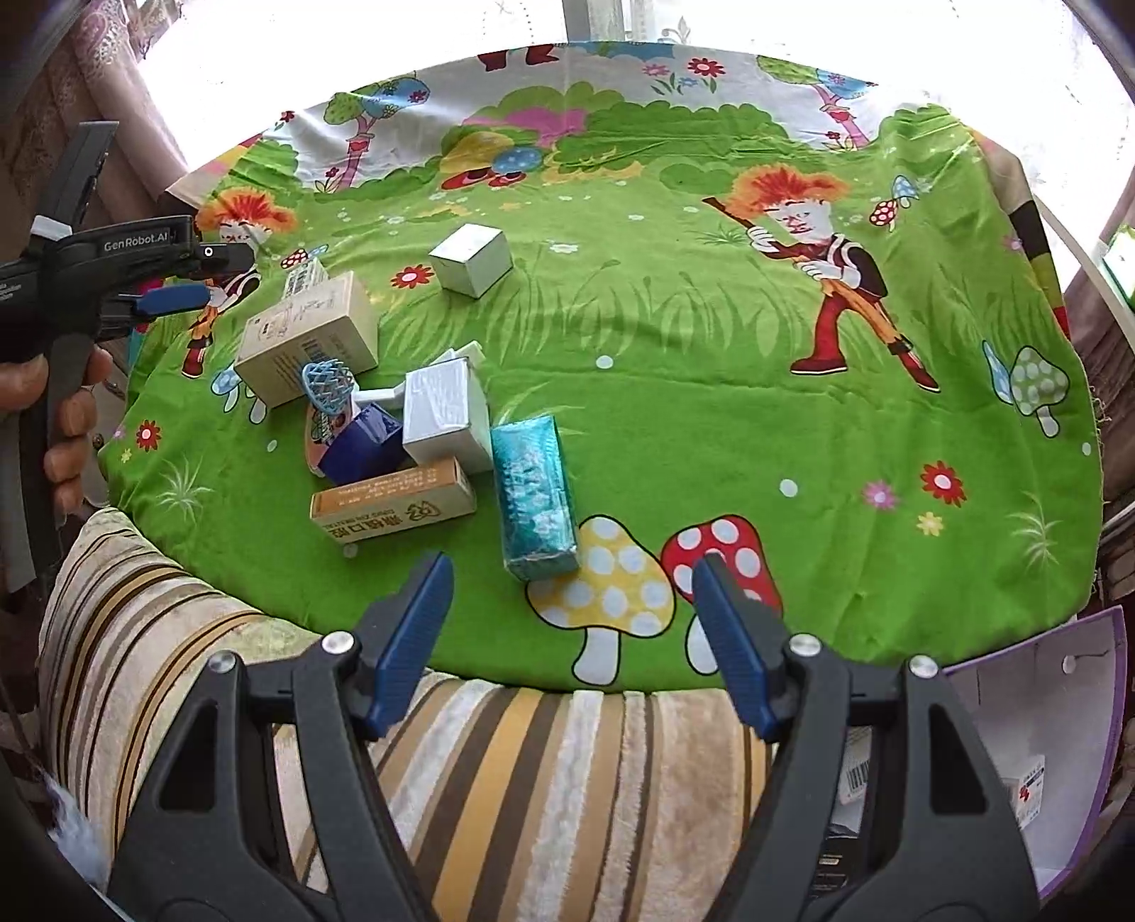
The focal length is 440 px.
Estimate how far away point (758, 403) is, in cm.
22.5
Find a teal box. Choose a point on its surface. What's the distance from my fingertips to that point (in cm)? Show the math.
Where the fingertips would meet: at (578, 561), depth ≈ 12.9 cm
Teal box: at (538, 523), depth ≈ 17.5 cm
Ahead = object depth - fingertip depth = 17.5 - 12.9 = 4.6 cm
Right of the fingertips ≈ -1.6 cm
Down from the fingertips ≈ -0.3 cm
Straight-line distance = √(ahead² + right² + down²) = √(4.6² + (-1.6)² + (-0.3)²) = 4.9 cm
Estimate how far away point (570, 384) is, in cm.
24.5
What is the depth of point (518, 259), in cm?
31.6
